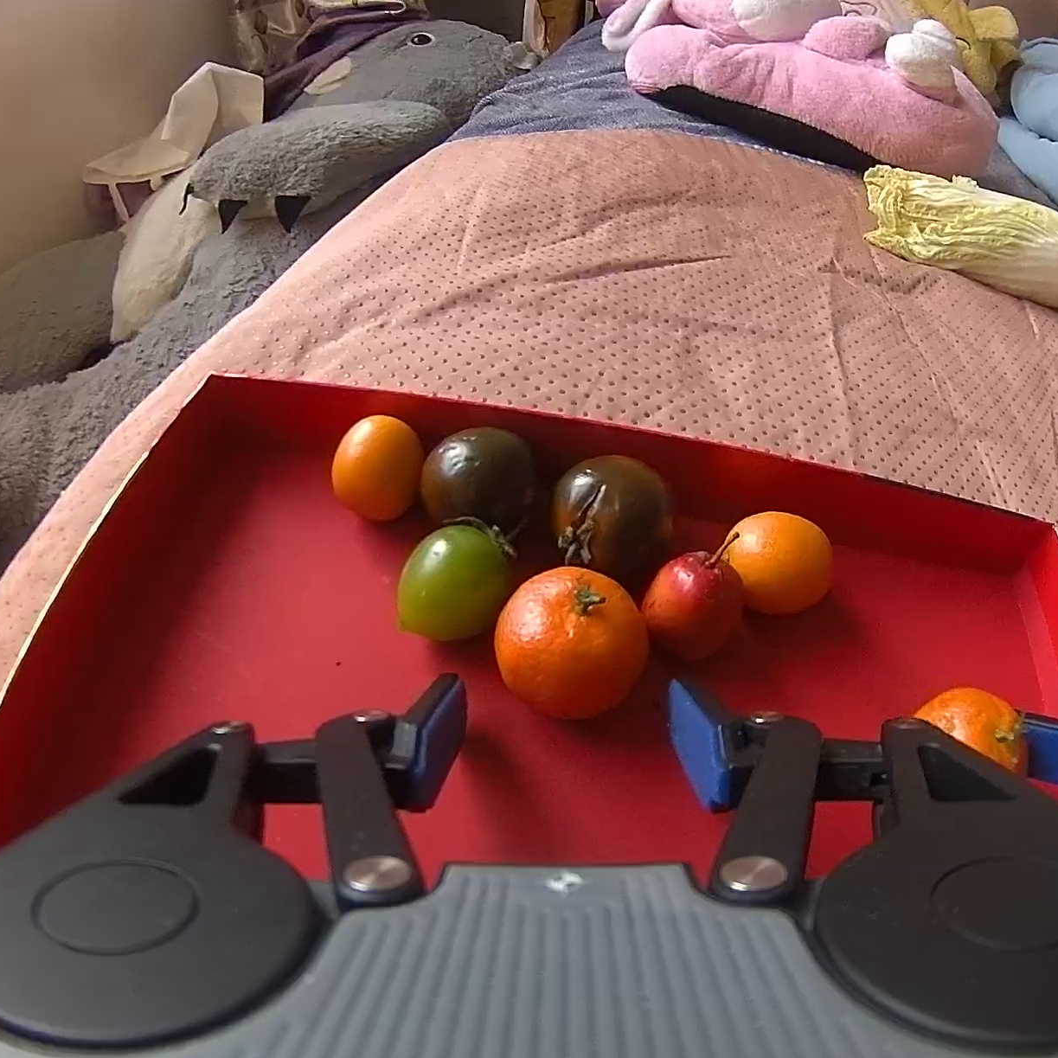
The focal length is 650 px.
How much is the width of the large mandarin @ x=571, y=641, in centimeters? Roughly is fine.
Maybe 4 cm.
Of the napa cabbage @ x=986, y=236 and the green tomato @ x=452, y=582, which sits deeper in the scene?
The napa cabbage is further.
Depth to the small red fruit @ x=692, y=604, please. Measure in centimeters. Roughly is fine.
Somewhere near 17 cm.
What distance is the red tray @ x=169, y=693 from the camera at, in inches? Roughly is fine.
Its depth is about 6 in.
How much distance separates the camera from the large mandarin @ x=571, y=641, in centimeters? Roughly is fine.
I'd say 16 cm.
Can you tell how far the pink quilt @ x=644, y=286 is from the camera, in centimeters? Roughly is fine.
It's 31 cm away.
